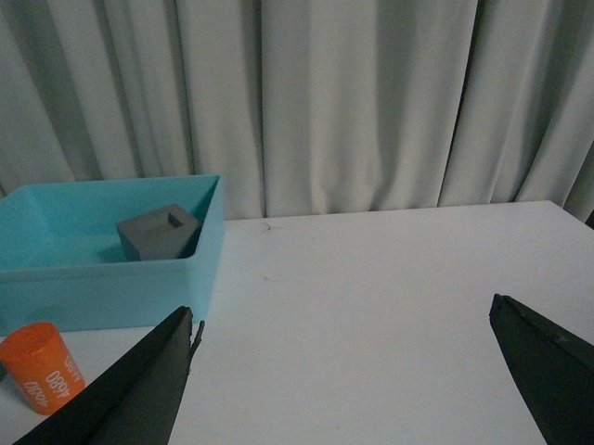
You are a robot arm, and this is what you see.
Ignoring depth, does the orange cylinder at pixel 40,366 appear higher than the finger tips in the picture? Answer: No.
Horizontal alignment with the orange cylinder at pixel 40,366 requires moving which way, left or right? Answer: Left.
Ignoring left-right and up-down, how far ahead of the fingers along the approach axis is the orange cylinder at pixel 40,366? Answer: Approx. 140 mm.
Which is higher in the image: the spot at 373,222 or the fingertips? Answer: The spot at 373,222.
